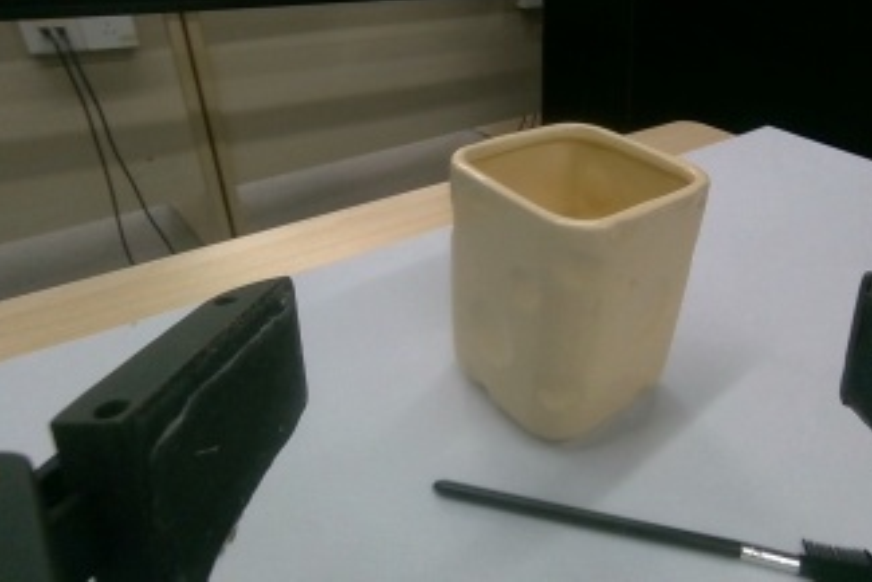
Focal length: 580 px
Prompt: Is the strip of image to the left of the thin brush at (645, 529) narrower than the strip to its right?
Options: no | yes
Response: no

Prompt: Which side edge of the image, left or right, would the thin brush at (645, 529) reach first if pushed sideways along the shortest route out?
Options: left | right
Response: right

